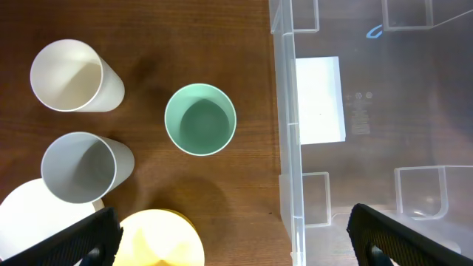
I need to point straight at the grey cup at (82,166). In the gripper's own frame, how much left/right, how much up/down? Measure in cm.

The sideways and vertical offset from the gripper's axis to the grey cup at (82,166) is 19.8 centimetres left and 10.0 centimetres down.

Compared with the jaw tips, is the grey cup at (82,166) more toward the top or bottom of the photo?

The grey cup at (82,166) is closer to the top edge than the jaw tips.

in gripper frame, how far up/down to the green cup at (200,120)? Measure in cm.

In gripper coordinates, the vertical correction needed to align with the green cup at (200,120) is 5.8 centimetres down.

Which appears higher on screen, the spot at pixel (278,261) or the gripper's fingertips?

In the photo, the gripper's fingertips appear higher than the spot at pixel (278,261).

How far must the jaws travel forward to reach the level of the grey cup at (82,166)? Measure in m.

Something like 0.184 metres.

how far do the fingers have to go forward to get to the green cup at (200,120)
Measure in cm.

23.9 centimetres in the pointing direction.

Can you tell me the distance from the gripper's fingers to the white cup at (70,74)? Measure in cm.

About 31.1 centimetres from the white cup at (70,74).

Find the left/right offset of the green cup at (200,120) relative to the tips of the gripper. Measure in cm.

Should be 5.1 centimetres left.

